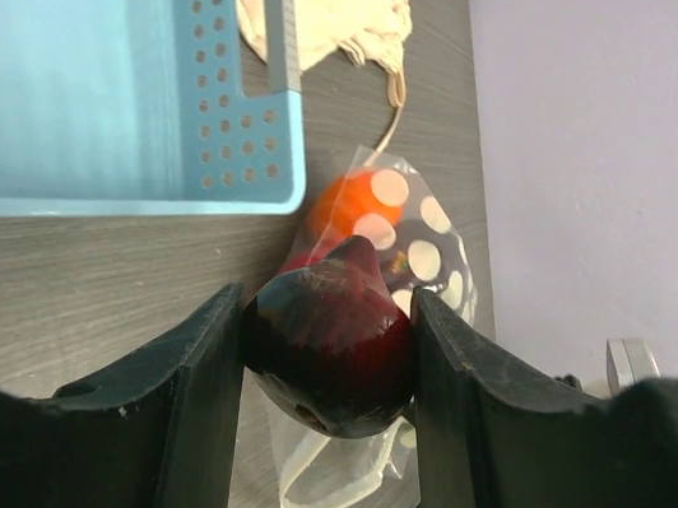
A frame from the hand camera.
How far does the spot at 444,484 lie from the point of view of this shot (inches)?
~3.5in.

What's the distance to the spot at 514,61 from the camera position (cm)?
~79.8cm.

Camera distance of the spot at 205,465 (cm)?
~9.4cm.

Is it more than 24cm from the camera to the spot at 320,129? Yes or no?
Yes.

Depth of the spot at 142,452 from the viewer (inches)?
~2.5in.

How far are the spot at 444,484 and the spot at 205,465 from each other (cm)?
~4.4cm.

